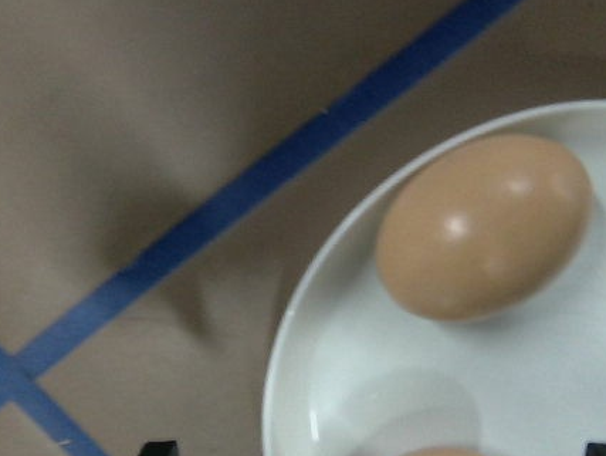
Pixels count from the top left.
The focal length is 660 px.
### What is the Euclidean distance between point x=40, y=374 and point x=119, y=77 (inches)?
3.6 inches

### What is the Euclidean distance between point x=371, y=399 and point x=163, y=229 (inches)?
3.2 inches

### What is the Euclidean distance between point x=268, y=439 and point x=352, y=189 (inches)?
3.0 inches

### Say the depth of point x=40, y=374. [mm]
200 millimeters

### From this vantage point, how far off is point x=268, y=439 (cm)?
19.0 centimeters

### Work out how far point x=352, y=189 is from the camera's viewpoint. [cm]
19.1 centimeters

